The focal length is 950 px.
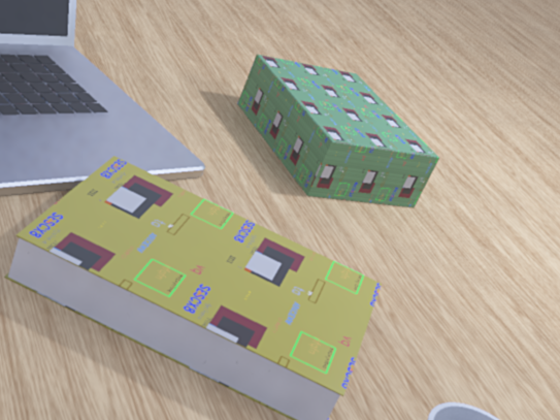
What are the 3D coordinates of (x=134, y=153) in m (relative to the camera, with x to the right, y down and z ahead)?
(-0.129, -0.050, 0.842)

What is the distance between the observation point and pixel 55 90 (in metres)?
0.89

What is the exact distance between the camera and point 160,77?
41.10 inches

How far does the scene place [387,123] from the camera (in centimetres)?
99.8

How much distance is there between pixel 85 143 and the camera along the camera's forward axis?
0.82 metres

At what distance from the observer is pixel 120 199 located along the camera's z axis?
715 millimetres

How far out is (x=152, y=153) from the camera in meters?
0.85

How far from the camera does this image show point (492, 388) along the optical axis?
75.3 centimetres

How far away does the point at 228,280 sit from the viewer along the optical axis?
0.68 metres

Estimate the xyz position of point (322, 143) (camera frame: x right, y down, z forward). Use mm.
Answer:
(40, -63, 911)

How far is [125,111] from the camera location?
90.7cm

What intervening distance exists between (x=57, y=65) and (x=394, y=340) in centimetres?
43.5

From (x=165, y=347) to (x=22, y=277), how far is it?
109 millimetres

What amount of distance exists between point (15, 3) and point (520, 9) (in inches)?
58.72

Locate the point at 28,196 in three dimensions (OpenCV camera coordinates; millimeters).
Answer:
(-197, -10, 739)
